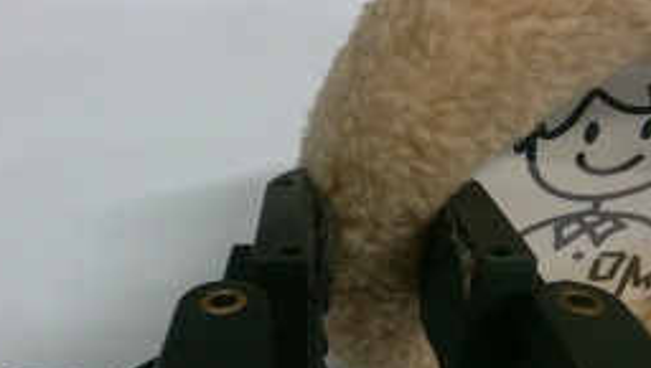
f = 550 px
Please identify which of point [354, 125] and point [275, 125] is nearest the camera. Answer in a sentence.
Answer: Comparing point [354, 125] and point [275, 125], the smaller distance from the camera belongs to point [354, 125].
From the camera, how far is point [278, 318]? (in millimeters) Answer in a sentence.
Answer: The camera sees point [278, 318] at a depth of 79 millimetres.
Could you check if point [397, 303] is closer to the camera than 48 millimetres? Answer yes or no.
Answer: No.
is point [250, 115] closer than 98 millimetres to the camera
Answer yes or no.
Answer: No.
